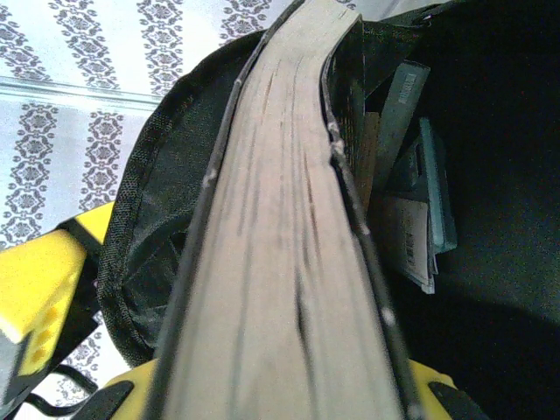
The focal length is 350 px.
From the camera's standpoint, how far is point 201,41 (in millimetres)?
619

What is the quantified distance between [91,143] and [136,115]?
4.70 inches

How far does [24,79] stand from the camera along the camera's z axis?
713 millimetres

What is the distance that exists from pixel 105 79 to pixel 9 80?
0.196 metres

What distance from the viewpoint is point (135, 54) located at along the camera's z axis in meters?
0.650

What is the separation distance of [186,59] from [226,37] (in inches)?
4.06

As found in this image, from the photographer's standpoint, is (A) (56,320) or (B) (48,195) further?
(B) (48,195)

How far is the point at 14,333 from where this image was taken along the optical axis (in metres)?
0.126

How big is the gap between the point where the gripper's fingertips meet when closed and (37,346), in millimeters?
119

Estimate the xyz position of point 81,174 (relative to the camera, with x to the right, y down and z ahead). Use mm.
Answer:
(-429, -85, 739)

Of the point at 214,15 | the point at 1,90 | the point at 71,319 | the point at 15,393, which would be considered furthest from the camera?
the point at 1,90

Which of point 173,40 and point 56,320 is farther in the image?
point 173,40

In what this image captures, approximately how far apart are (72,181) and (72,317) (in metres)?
0.637

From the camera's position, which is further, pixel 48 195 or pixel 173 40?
pixel 48 195

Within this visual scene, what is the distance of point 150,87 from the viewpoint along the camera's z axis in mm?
750

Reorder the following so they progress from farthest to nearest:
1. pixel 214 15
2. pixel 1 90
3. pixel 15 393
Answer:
pixel 1 90 → pixel 214 15 → pixel 15 393

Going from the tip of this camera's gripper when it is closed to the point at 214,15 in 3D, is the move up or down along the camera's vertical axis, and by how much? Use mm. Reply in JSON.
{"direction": "up", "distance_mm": 361}

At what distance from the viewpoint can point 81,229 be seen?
21.3 cm

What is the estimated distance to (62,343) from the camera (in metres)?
0.186

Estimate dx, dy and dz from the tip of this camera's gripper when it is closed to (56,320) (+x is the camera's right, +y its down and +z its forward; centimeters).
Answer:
(-10.5, 1.4, 6.5)

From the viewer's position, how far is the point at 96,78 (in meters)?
0.716

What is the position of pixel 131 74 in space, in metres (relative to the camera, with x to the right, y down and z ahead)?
(-0.308, -0.288, 0.708)

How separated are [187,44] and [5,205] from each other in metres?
0.489

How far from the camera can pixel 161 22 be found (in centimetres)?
57.2

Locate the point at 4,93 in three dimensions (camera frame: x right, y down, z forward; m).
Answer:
(-0.578, -0.253, 0.715)

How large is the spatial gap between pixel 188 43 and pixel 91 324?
1.851 ft
